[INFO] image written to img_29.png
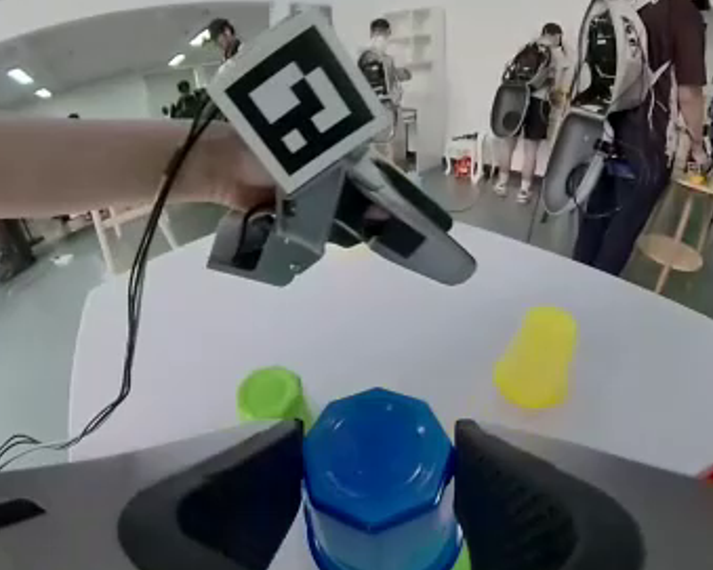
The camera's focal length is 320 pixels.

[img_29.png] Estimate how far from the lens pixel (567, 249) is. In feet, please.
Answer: 6.4 ft
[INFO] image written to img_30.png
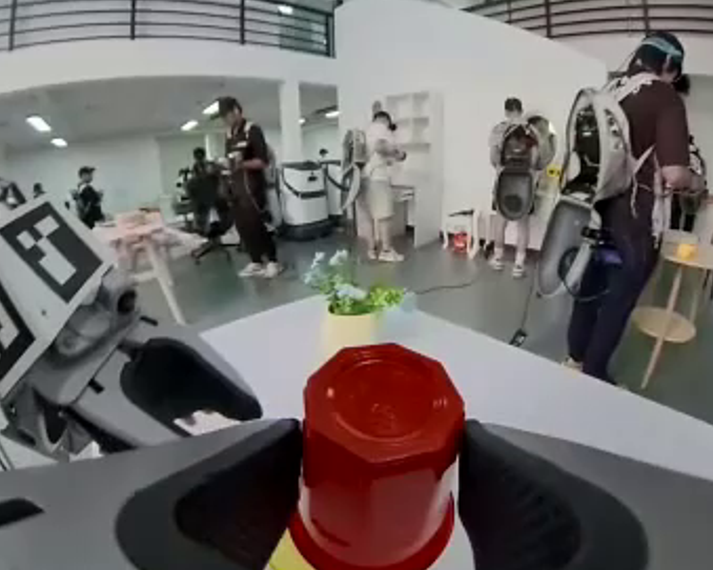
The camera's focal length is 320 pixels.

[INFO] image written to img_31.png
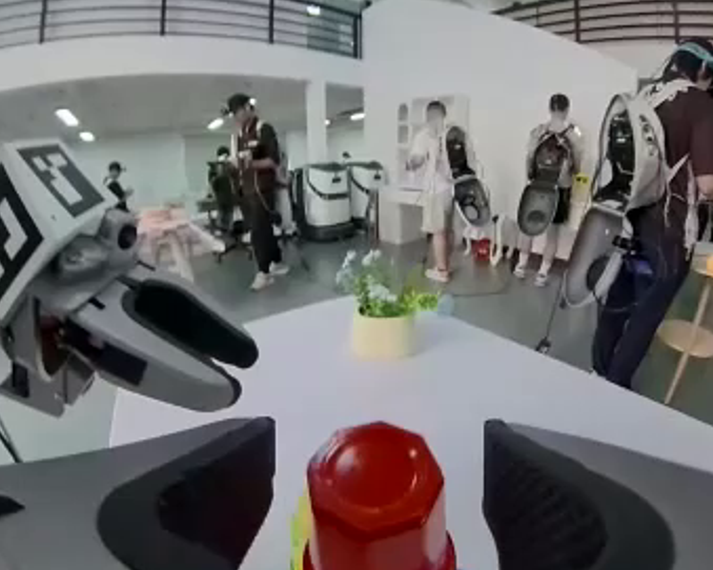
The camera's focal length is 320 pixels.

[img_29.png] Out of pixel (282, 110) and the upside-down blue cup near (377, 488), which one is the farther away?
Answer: Pixel (282, 110)
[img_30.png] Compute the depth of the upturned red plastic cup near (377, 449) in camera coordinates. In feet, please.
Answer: 0.3 ft
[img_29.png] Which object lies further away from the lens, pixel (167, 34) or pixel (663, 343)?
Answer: Pixel (167, 34)
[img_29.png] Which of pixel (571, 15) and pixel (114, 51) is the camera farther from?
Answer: Pixel (114, 51)
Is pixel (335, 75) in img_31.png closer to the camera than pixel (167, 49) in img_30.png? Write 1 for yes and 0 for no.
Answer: 0
